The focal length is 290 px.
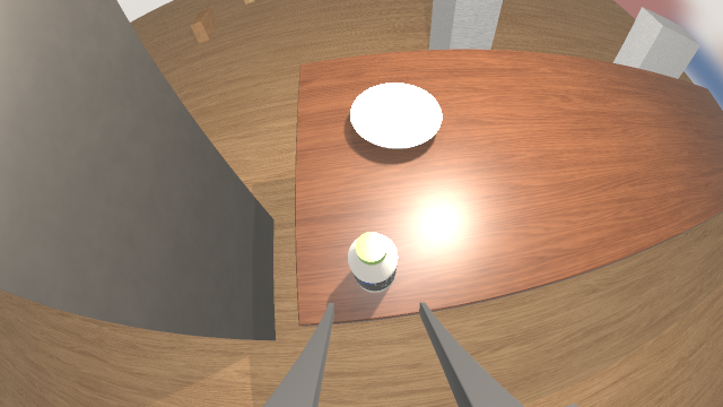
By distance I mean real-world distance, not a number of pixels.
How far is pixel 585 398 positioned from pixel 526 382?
356mm

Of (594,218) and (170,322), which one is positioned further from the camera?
(170,322)

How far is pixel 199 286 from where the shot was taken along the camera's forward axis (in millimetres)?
628

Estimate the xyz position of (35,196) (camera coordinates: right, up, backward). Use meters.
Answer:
(-0.445, 0.010, -0.211)

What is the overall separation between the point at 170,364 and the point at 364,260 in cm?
137.5

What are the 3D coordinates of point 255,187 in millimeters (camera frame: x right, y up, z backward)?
(-535, 83, -1397)

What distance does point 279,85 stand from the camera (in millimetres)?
1741

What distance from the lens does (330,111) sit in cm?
50.8

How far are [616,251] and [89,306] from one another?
850 mm

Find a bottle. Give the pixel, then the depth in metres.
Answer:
(372,256), 0.266 metres

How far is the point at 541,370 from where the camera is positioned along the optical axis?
90.0 cm

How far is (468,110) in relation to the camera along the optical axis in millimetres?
487

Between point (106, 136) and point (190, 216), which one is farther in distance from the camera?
point (190, 216)

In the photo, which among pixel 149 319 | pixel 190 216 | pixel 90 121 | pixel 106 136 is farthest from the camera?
pixel 190 216

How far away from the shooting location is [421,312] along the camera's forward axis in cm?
14.2

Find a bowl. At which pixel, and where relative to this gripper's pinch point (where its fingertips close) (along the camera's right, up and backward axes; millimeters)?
(395, 115), offset (52, 209, -337)

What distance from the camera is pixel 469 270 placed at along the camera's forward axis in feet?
1.189

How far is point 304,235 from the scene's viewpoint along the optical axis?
0.404 meters

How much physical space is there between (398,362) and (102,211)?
1.053 metres
